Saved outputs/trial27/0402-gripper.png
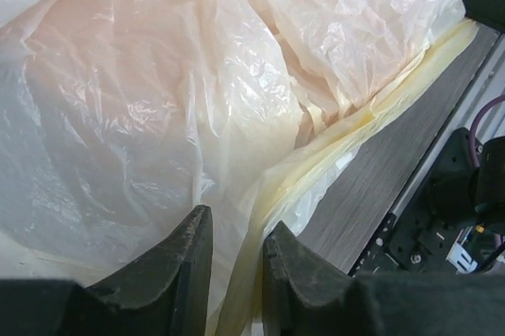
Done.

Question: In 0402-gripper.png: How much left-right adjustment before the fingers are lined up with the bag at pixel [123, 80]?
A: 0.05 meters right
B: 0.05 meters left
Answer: B: 0.05 meters left

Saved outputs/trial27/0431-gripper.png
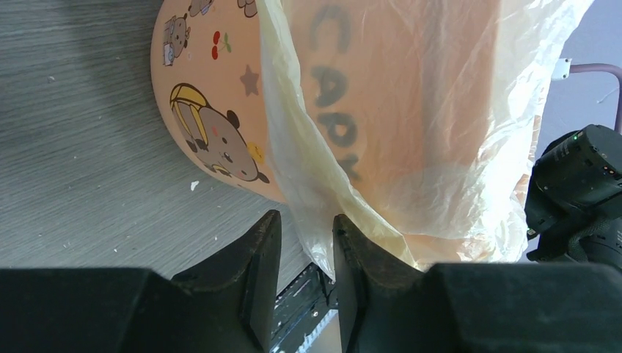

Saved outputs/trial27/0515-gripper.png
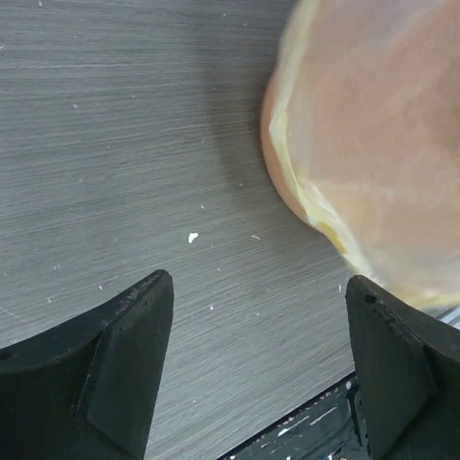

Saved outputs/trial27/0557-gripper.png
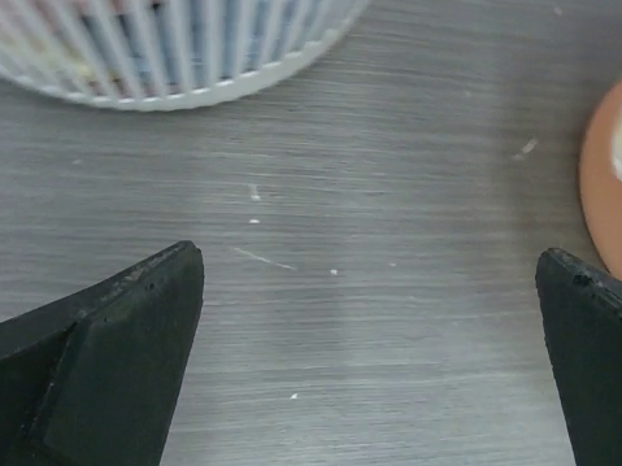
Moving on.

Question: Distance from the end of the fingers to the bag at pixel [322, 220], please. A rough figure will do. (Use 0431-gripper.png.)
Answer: 0.01 meters

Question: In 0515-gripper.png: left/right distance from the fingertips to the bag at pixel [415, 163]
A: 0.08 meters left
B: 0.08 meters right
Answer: B: 0.08 meters right

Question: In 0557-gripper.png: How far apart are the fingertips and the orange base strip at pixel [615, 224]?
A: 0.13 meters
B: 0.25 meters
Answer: B: 0.25 meters

